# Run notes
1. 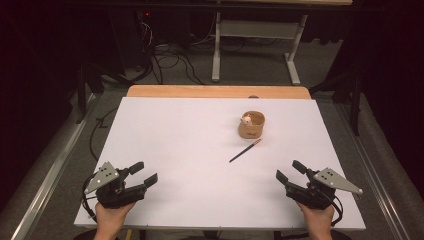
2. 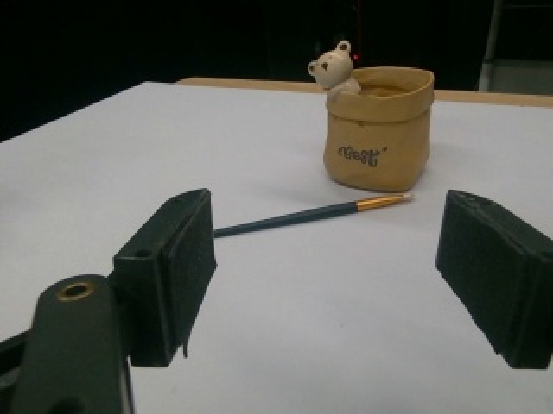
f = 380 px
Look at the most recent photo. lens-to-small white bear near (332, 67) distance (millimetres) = 255
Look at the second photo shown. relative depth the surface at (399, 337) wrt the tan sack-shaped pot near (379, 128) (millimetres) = -72
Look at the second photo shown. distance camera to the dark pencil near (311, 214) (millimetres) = 273
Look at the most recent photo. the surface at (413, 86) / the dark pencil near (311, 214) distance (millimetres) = 127
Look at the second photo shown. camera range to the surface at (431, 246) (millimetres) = 232
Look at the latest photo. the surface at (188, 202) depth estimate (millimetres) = 93
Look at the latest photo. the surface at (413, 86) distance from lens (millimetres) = 284
